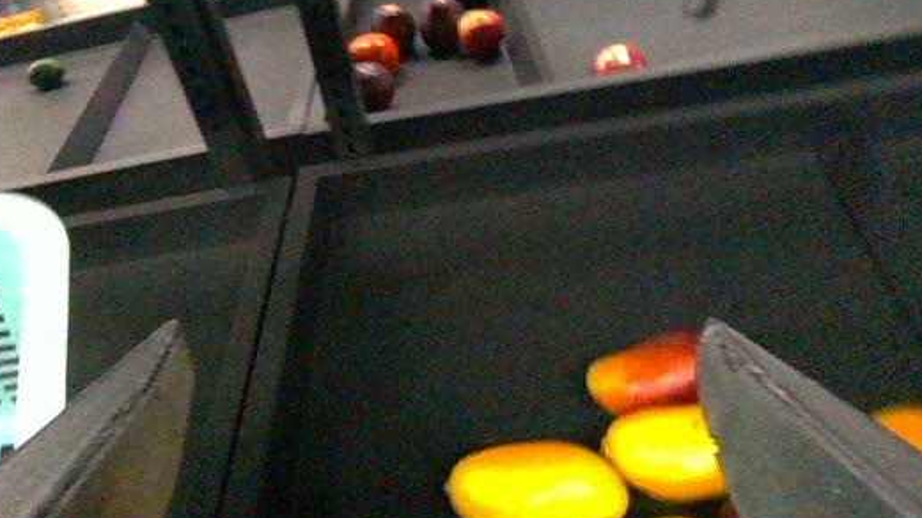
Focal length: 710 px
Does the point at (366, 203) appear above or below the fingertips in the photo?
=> Above
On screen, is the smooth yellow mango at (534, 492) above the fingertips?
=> No
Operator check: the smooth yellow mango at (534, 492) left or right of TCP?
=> Right
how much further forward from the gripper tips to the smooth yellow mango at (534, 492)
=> ~9.2 in
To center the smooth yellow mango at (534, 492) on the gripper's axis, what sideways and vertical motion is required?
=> Right 4.0 in, down 13.9 in
